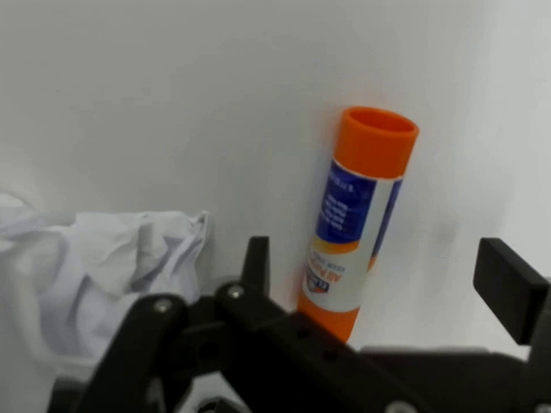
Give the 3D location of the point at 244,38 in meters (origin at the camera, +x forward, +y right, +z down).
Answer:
(0.138, -0.010, -0.055)

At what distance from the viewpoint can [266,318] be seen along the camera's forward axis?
0.328 feet

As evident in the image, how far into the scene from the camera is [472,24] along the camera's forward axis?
14.1cm

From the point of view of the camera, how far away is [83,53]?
0.451ft

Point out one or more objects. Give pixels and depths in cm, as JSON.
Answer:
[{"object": "glue stick", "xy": [356, 223], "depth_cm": 14.3}]

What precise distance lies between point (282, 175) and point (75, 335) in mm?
88

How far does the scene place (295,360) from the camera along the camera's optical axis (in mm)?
85

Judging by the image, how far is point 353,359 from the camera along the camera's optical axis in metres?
0.083

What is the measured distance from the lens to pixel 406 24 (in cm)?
14.0

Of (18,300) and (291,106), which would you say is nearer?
(18,300)

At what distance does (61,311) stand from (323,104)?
108 mm

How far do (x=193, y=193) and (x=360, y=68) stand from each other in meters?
0.077

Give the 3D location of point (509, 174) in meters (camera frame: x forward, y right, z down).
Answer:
(0.170, 0.097, -0.013)

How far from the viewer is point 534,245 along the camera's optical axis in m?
0.189

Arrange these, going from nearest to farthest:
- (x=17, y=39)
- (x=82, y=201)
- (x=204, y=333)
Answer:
1. (x=204, y=333)
2. (x=17, y=39)
3. (x=82, y=201)

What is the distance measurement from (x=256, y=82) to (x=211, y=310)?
0.254 ft

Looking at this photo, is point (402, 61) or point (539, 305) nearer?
point (539, 305)

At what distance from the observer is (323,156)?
0.160 meters
